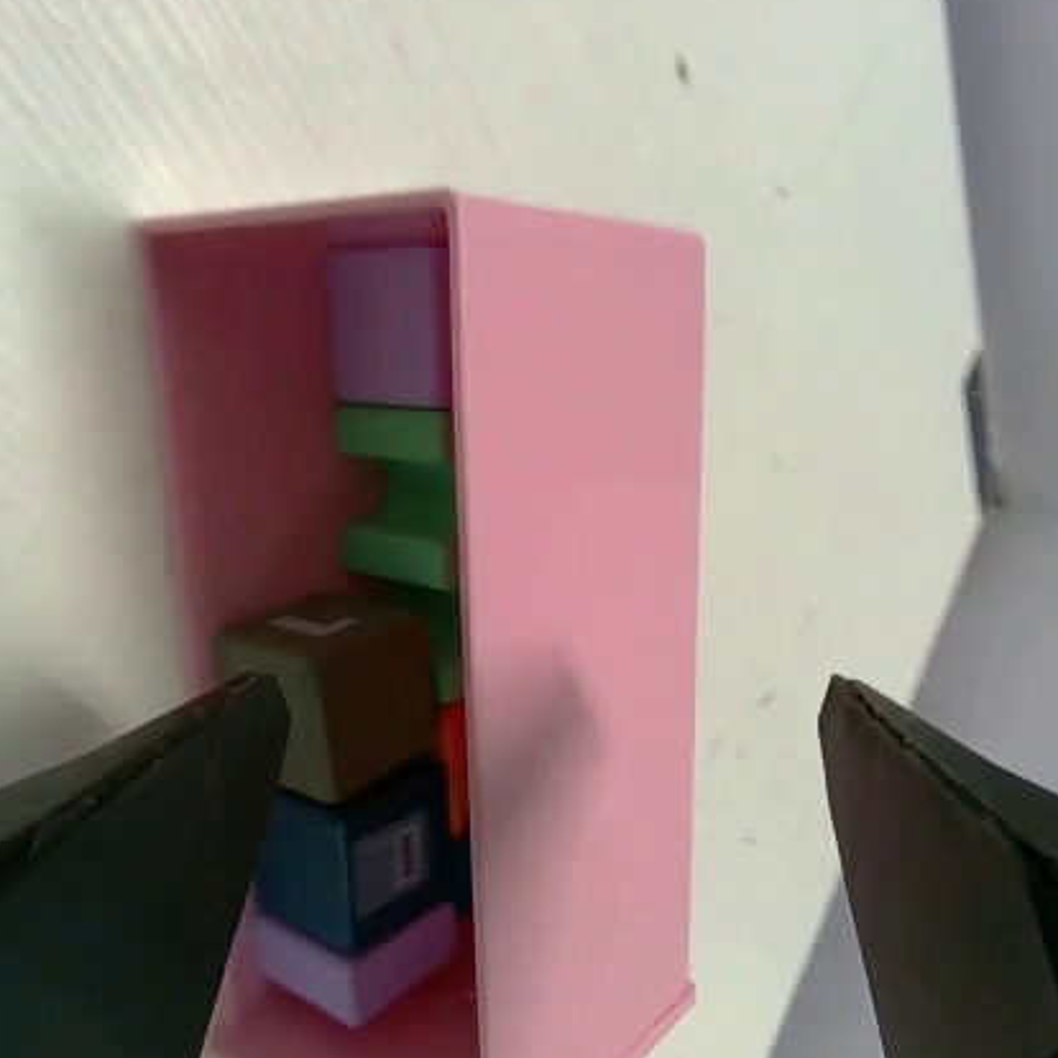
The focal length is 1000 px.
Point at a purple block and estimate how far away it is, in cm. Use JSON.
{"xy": [351, 990], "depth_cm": 19.4}
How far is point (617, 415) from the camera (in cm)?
16.6
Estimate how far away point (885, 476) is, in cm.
48.1
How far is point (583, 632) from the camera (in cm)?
16.8
